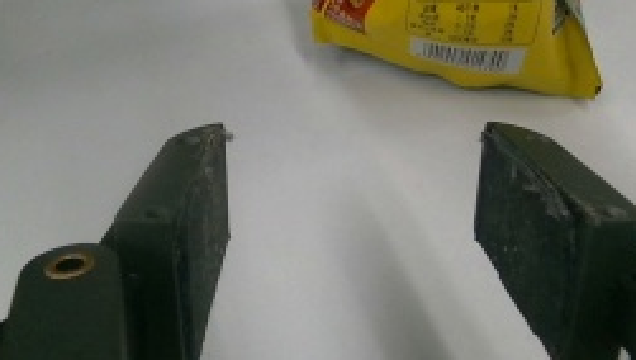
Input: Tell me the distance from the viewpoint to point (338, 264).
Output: 15.8 cm
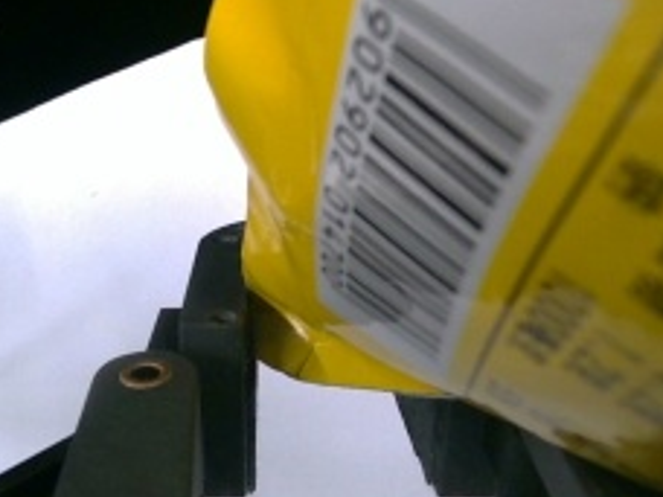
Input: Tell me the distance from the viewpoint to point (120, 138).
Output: 35.3 cm
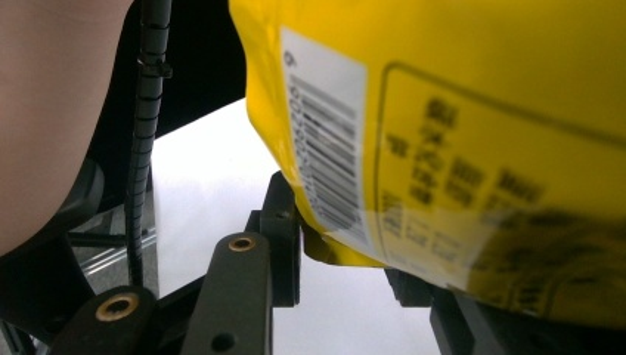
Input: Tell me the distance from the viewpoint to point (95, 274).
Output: 116.2 cm
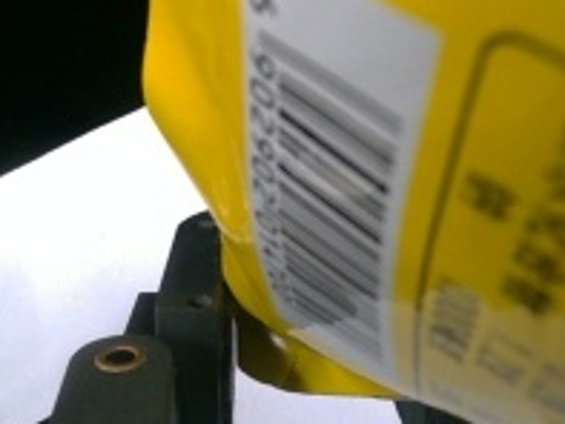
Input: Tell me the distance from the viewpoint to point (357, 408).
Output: 22.5 cm
